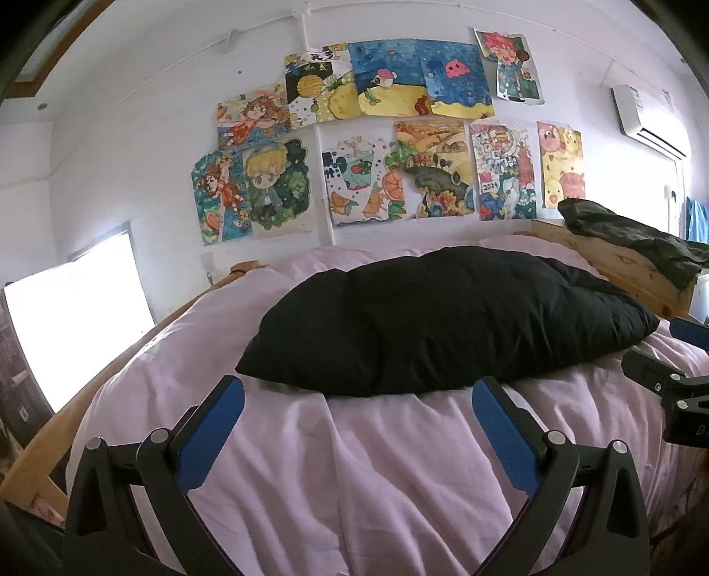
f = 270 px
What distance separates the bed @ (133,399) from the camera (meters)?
The depth is 0.227 m.

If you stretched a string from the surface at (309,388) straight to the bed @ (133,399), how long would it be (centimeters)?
Roughly 22.9 cm.

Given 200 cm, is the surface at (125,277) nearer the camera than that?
yes

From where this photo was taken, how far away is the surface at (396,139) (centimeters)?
Somewhere near 80.7 cm.

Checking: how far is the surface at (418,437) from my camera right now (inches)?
Roughly 7.7 in from the viewpoint.

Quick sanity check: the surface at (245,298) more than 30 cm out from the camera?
yes

